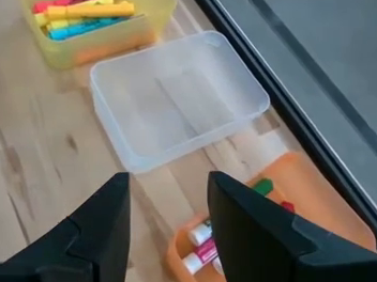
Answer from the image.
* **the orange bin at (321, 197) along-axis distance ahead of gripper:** 0.243m
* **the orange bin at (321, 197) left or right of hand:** right
